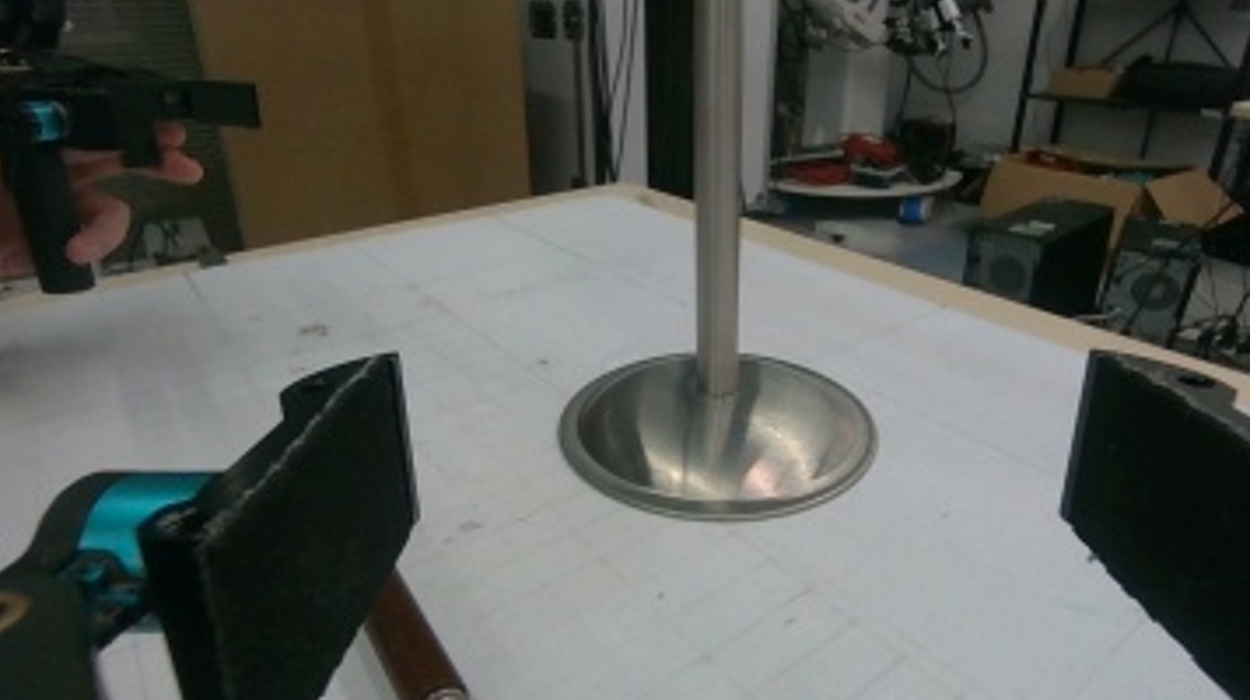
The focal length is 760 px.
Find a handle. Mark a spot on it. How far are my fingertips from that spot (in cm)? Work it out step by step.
Where the fingertips would meet: pixel (718, 403), depth ≈ 11.2 cm
Handle: pixel (407, 652), depth ≈ 22.1 cm
Forward = object depth - fingertip depth = 22.1 - 11.2 = 10.9 cm
Right of the fingertips ≈ -8.2 cm
Down from the fingertips ≈ 7.9 cm
Distance = √(forward² + right² + down²) = √(10.9² + (-8.2)² + 7.9²) = 15.8 cm
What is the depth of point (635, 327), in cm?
46.4
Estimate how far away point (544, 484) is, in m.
0.318
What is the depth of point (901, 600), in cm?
25.5
